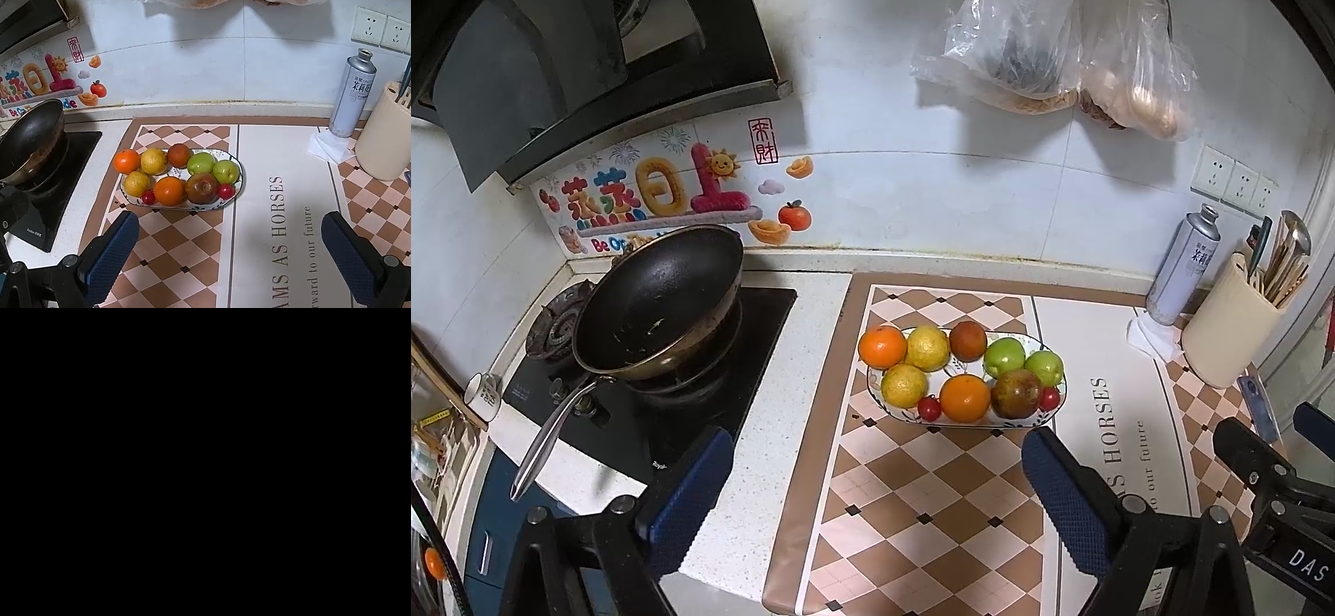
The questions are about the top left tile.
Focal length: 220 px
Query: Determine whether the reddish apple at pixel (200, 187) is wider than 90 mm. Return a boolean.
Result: false
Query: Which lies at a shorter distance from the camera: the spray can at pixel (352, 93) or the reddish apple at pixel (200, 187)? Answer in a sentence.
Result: Of the spray can at pixel (352, 93) and the reddish apple at pixel (200, 187), nearest the camera position is the reddish apple.
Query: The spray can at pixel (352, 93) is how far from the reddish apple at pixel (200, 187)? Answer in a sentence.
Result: Between the reddish apple at pixel (200, 187) and the spray can at pixel (352, 93), the distance is 401 mm.
